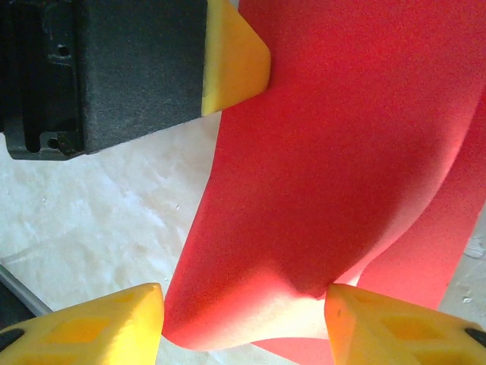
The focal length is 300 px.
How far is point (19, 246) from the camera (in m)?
0.267
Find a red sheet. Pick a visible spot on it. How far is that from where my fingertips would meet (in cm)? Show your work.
Where the fingertips would meet: pixel (245, 298), depth ≈ 9.3 cm
Red sheet: pixel (331, 161), depth ≈ 10.4 cm
Forward = object depth - fingertip depth = 10.4 - 9.3 = 1.1 cm
Right of the fingertips ≈ 3.0 cm
Down from the fingertips ≈ -4.4 cm
Distance = sqrt(forward^2 + right^2 + down^2) = sqrt(1.1^2 + 3.0^2 + (-4.4)^2) = 5.4 cm
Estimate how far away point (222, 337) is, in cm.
12.0
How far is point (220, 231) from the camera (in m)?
0.127
